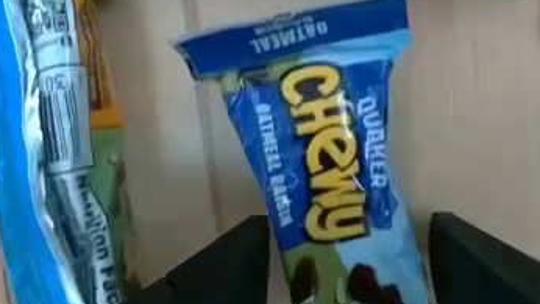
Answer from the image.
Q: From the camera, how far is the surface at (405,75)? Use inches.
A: 4.2 in
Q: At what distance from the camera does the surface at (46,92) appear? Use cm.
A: 9.7 cm
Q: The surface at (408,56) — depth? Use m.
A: 0.106 m
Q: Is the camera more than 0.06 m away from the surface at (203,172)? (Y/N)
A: Y
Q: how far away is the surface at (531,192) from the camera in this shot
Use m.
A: 0.103 m
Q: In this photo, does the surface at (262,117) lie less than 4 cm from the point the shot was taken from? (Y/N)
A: N
